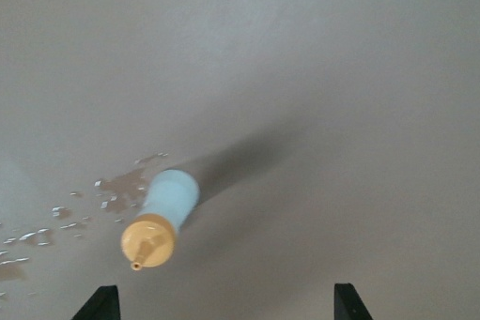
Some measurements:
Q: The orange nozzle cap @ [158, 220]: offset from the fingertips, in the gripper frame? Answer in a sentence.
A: The TCP reaches the orange nozzle cap @ [158, 220] after a tool-frame translation of 8.5cm to the left, 3.1cm down and 21.5cm forward.
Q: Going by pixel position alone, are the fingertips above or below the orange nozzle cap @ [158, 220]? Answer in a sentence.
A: In the photo, the fingertips are below the orange nozzle cap @ [158, 220].
